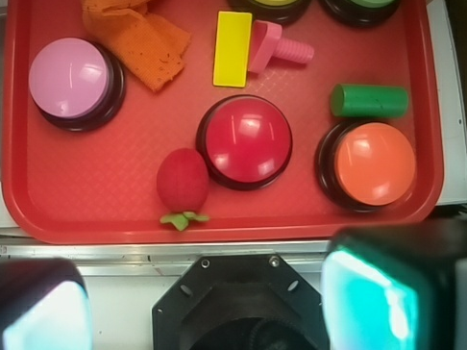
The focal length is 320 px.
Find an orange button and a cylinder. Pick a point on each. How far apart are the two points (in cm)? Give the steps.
Orange button: pixel (375, 155), depth ≈ 26.4 cm
Cylinder: pixel (366, 101), depth ≈ 27.3 cm
Offset in the image plane ≈ 4.7 cm
Depth offset = 27.3 - 26.4 = 0.9 cm
Straight-line distance = √(offset in the image plane² + depth offset²) = √(4.7² + 0.9²) = 4.8 cm
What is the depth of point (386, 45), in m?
0.306
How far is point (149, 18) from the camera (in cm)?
29.3
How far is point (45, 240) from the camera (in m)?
0.284
